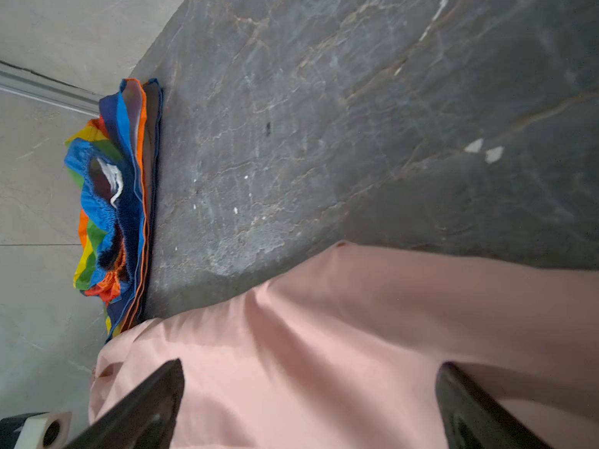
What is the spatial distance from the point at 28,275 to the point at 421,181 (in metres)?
0.710

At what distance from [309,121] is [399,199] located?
0.241 feet

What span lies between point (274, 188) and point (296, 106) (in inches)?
2.00

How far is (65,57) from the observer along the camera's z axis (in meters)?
0.450

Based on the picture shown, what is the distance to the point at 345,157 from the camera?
0.137 meters

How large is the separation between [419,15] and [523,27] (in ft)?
0.138

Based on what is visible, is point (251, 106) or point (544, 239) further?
point (251, 106)

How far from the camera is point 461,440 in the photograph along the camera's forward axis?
0.253 feet

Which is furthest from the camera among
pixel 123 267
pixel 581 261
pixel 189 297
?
pixel 123 267

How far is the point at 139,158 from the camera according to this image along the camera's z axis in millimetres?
306

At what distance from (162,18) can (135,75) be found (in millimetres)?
108

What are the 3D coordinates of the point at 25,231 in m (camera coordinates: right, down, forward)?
(-0.519, 0.012, 0.517)

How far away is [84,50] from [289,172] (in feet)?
1.571

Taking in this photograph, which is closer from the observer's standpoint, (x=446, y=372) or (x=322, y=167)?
(x=446, y=372)

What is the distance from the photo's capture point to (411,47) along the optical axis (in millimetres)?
114

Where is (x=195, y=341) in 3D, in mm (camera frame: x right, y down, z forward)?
(-65, 69, 167)

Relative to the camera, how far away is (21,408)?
512mm

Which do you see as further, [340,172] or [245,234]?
[245,234]

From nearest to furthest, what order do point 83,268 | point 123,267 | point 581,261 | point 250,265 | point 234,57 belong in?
point 581,261, point 250,265, point 234,57, point 123,267, point 83,268

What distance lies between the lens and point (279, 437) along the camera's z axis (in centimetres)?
13.2

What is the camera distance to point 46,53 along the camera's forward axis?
441 mm

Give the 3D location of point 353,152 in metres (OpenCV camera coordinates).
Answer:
(0.028, -0.035, 0.134)

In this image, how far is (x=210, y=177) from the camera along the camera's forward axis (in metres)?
0.239
